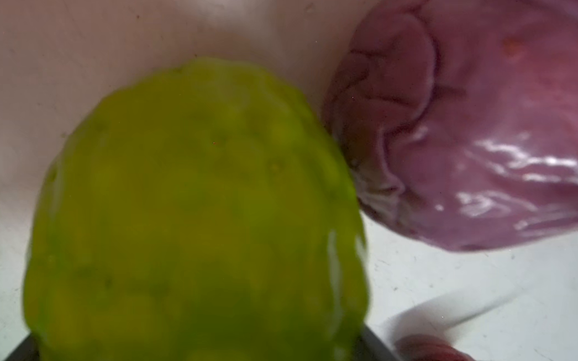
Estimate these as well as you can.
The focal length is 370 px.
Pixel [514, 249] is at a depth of 17.6 cm.
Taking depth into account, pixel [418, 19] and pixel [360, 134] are 2.5 cm apart.
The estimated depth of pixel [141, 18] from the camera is 8.9 cm.
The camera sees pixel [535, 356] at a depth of 21.8 cm.
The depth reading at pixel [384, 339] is 18.2 cm.
